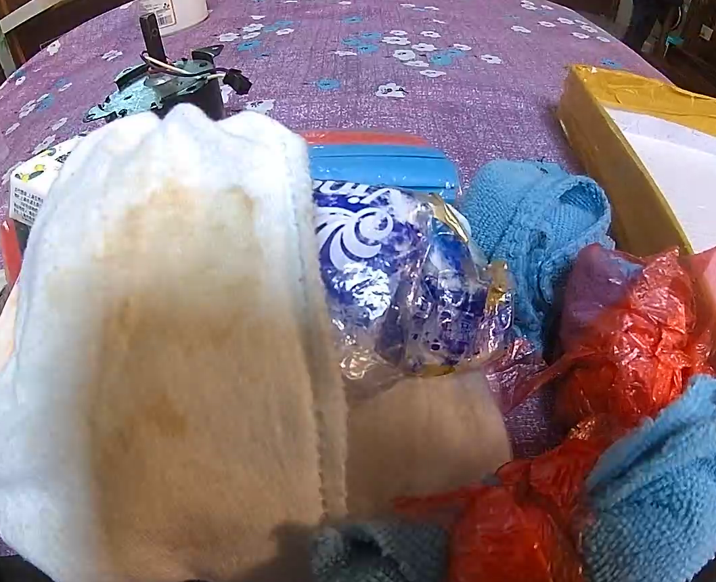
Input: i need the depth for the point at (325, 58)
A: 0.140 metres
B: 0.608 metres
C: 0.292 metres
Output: C
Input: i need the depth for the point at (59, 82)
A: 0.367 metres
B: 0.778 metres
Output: A
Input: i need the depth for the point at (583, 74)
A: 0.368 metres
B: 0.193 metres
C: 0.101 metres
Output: B
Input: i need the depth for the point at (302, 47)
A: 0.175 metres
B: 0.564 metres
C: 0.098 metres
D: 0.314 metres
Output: D
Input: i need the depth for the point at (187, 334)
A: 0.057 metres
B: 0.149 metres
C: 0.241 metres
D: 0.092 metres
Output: A
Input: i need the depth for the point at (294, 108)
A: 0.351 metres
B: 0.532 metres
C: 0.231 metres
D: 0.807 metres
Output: C
